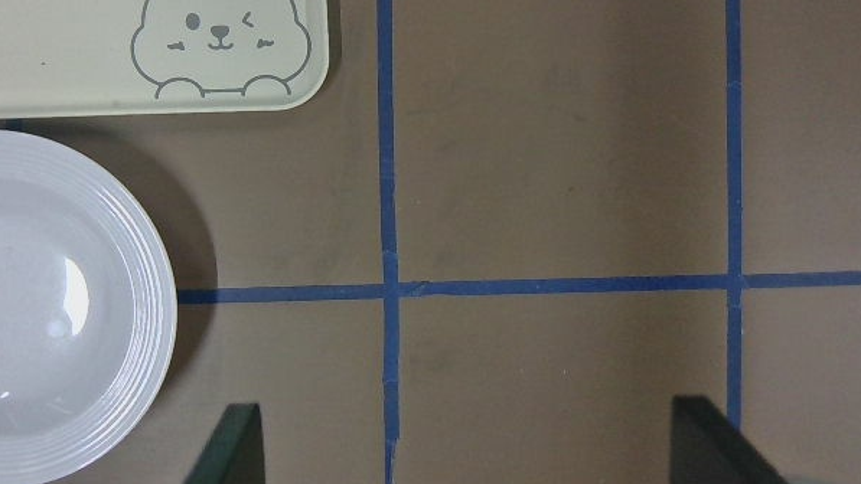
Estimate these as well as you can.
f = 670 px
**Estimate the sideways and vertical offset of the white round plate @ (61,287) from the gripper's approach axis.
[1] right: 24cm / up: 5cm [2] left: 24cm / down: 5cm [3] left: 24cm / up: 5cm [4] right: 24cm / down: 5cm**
2

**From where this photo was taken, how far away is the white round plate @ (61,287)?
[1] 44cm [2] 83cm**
1

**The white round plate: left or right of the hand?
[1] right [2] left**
2

